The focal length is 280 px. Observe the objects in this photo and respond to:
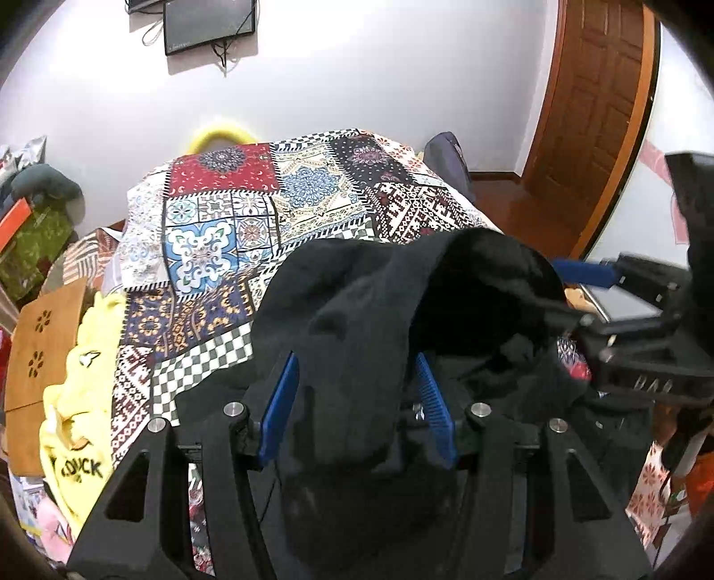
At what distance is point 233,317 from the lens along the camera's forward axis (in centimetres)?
32.9

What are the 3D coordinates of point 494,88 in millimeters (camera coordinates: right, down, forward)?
(918, -1338, 1284)

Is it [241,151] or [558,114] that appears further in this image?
[558,114]

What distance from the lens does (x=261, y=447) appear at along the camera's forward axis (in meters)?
0.065

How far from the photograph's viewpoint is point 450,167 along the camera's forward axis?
1.332 metres

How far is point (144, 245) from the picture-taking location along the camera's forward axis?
362 mm

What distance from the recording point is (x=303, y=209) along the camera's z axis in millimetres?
498

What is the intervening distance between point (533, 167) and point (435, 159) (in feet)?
3.495

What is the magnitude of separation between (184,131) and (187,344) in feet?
3.860

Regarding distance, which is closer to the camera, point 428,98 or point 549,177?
point 428,98

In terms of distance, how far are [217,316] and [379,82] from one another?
1.394m

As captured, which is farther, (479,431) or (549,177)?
(549,177)

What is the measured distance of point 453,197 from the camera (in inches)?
21.10

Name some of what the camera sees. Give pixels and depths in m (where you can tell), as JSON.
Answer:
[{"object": "yellow garment", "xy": [76, 401]}, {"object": "wooden door", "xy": [593, 111]}, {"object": "wooden board", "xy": [40, 358]}, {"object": "black hoodie", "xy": [357, 312]}, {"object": "patchwork bedspread", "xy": [222, 232], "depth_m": 0.425}]

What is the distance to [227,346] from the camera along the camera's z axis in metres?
0.316

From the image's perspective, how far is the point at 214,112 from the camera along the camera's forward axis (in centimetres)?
94.2

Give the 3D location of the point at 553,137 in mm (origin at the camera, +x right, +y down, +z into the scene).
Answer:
(1440, -1109, 1376)

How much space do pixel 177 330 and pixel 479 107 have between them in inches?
77.04
